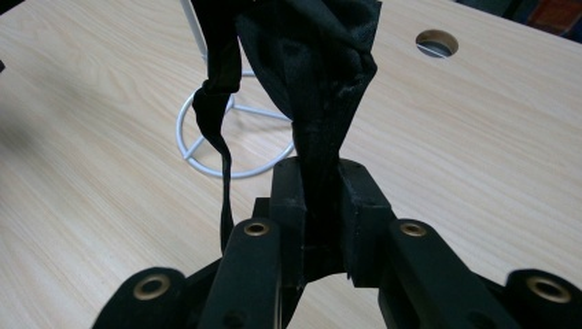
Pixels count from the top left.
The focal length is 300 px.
Is it more than 6 inches from the camera to the surface at [339, 176]?

No.

Let me know the depth of the surface at [482, 261].

9.5 inches.

Find the distance between the surface at [501, 250] and the camera.

9.6 inches.

What is the distance between the surface at [482, 261] and the surface at [501, 250], measured point to point?

0.8 inches.

Now determine: the surface at [280, 23] or the surface at [198, 258], which is farther from the camera?

The surface at [198, 258].

